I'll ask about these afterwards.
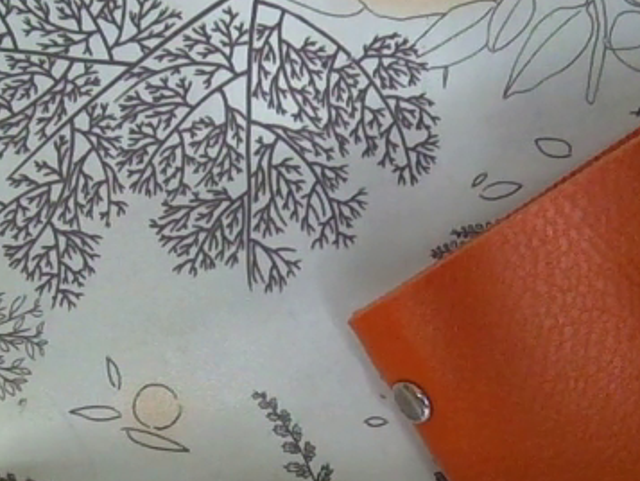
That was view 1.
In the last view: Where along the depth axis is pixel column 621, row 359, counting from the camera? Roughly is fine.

0.09 m

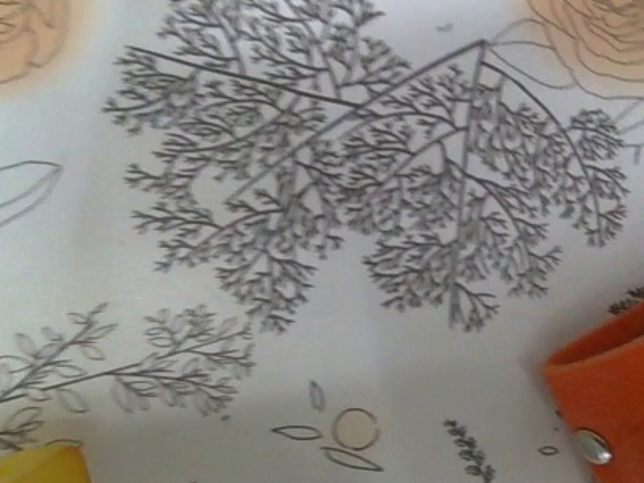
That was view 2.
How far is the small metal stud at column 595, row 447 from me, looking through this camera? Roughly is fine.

0.10 m

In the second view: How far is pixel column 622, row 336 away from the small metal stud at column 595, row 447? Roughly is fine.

0.02 m

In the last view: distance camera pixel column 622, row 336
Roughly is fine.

0.10 m

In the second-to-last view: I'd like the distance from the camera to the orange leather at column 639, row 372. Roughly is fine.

0.09 m

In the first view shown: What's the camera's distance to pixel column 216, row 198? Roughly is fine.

0.11 m

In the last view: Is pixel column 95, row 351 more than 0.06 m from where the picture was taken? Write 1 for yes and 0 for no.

1

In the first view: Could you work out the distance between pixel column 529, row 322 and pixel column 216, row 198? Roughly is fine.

0.05 m

